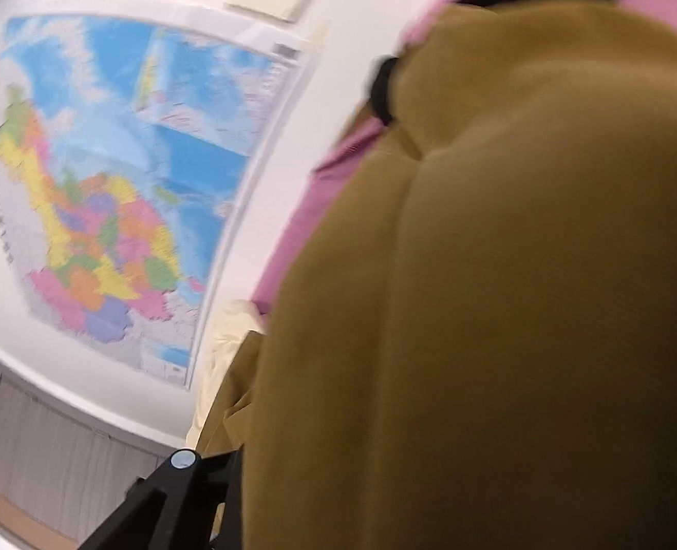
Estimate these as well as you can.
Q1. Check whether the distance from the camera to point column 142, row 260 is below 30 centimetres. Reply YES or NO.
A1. NO

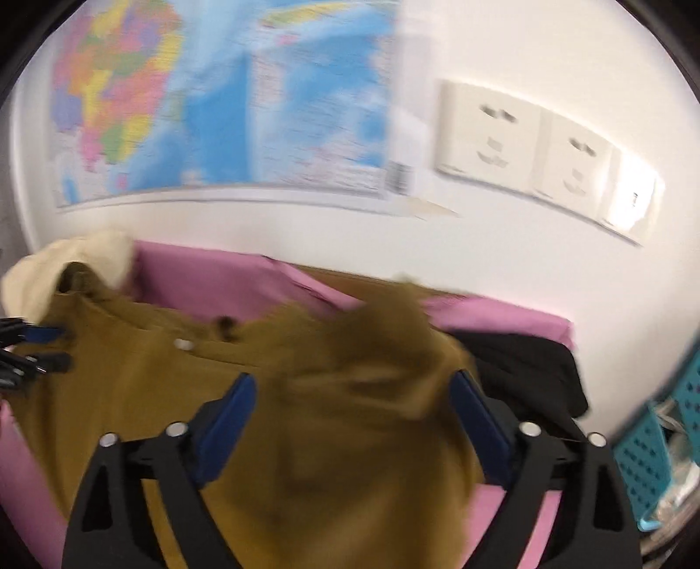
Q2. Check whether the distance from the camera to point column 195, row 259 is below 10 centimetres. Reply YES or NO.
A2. NO

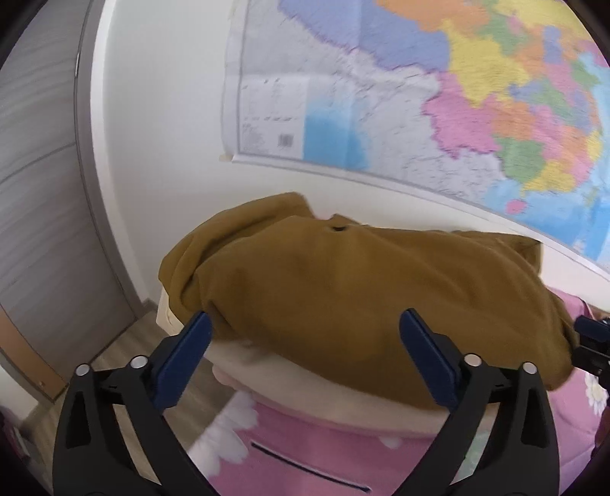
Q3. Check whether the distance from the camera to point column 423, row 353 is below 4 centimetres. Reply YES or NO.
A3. NO

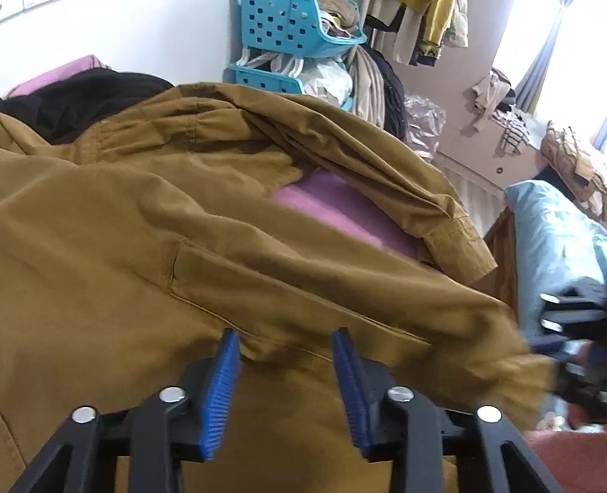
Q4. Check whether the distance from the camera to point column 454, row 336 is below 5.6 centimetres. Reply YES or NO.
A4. NO

